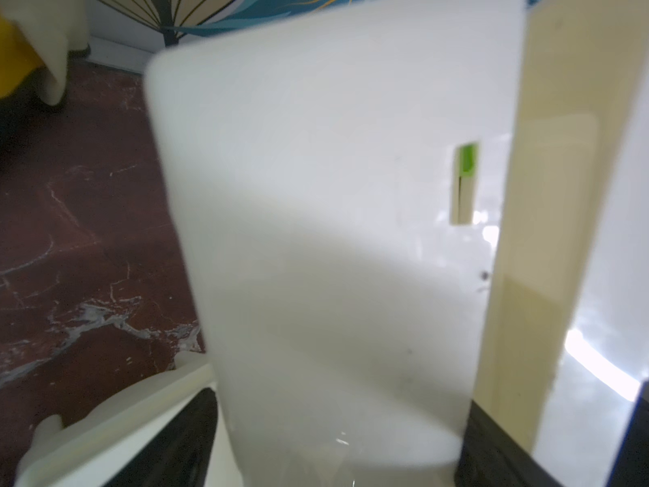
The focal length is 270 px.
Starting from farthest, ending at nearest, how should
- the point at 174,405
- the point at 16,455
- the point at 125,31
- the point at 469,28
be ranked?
the point at 125,31 → the point at 16,455 → the point at 174,405 → the point at 469,28

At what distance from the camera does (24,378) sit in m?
0.160

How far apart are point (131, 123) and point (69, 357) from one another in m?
0.163

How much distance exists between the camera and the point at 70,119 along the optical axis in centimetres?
19.2

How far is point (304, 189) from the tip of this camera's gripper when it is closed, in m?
0.073

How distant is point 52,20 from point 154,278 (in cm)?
15.7

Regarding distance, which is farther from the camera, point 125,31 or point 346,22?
point 125,31

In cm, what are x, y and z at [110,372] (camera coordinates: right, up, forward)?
(-14.5, -8.2, 18.7)

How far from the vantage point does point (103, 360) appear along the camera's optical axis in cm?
18.5

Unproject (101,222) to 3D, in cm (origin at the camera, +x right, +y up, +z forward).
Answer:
(-15.8, 1.4, 19.5)

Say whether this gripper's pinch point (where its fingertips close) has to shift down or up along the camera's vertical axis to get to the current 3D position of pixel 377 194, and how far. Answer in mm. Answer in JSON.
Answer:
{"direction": "up", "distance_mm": 60}

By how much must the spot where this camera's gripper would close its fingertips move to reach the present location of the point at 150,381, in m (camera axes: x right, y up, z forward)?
(-0.128, -0.043, 0.105)

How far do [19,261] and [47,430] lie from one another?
94mm

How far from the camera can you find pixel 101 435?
4.58 inches

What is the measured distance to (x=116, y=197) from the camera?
0.668ft

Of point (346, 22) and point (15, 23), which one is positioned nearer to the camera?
point (346, 22)

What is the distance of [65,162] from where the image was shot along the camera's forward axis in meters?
0.186

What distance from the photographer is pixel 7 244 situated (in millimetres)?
163

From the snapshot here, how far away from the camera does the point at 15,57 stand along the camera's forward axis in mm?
146

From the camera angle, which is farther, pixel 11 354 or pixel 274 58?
pixel 11 354

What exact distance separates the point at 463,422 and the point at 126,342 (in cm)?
21.5

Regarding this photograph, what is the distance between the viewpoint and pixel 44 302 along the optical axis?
17.0cm

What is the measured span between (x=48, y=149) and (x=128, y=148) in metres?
0.045

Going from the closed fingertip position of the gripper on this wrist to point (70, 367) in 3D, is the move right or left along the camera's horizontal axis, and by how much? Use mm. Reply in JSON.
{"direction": "left", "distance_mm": 161}

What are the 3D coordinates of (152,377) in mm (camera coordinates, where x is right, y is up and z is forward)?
(-126, -92, 202)

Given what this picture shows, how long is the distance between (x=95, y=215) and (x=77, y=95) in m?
0.082

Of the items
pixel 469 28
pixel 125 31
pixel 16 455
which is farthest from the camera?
pixel 125 31
